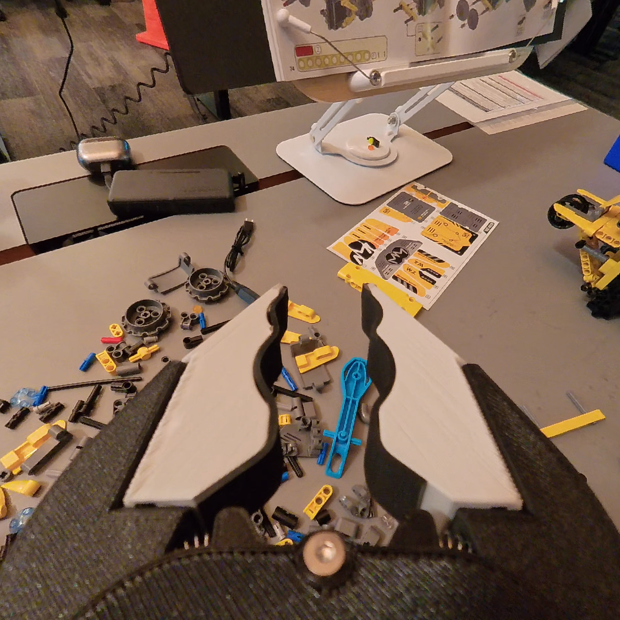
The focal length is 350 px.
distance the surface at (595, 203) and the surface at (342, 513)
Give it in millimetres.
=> 385
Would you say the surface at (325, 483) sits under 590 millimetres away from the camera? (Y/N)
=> Y
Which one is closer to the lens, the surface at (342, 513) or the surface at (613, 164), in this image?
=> surface at (342, 513)
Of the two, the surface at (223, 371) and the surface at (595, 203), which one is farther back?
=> surface at (595, 203)
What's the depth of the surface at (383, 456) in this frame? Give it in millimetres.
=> 69
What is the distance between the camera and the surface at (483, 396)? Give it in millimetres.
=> 82
